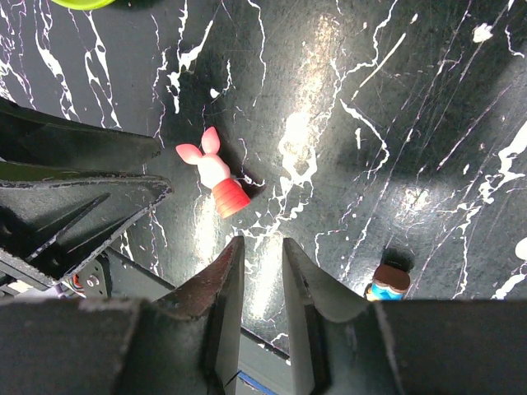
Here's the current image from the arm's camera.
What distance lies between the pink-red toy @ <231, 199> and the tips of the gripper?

Estimated at 61 mm.

